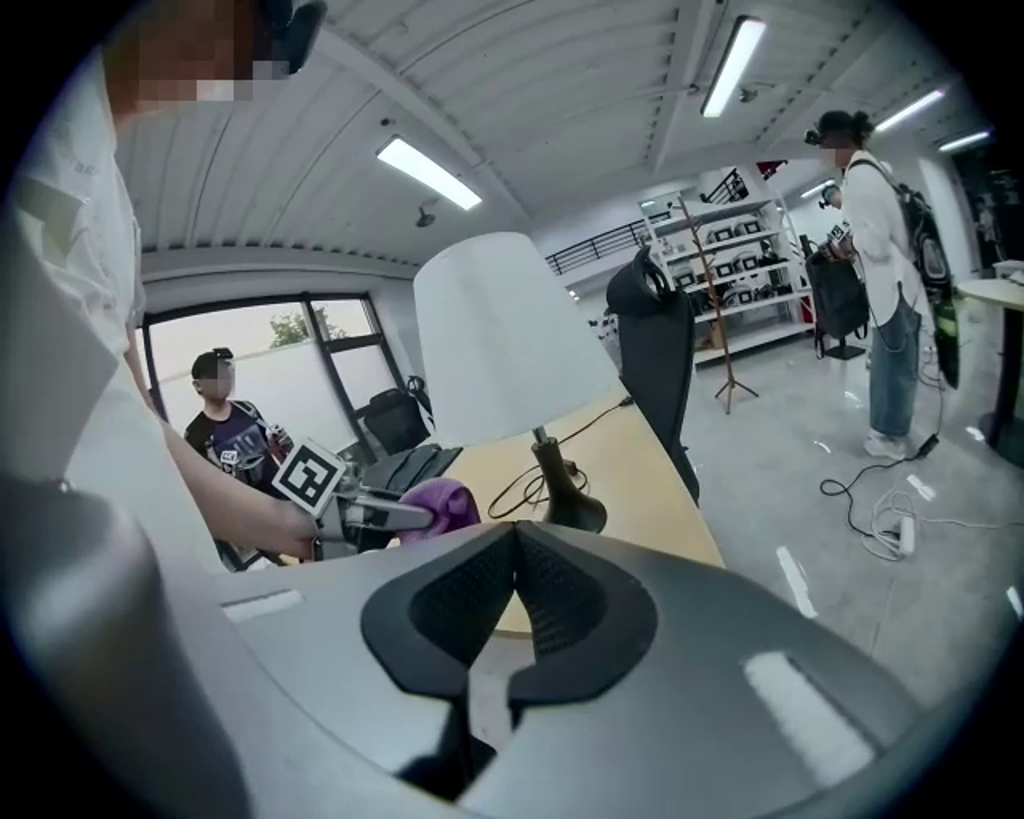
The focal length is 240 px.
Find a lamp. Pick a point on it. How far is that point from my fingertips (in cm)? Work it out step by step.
Where the fingertips would meet: at (500, 516), depth ≈ 10.7 cm
Lamp: at (506, 346), depth ≈ 18.2 cm
Ahead = object depth - fingertip depth = 18.2 - 10.7 = 7.5 cm
Right of the fingertips ≈ 0.0 cm
Down from the fingertips ≈ -9.7 cm
Distance = √(ahead² + right² + down²) = √(7.5² + 0.0² + (-9.7)²) = 12.3 cm
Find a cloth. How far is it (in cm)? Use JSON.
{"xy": [440, 511], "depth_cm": 26.9}
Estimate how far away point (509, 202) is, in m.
2.378
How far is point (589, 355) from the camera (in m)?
0.200
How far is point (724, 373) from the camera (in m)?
2.149
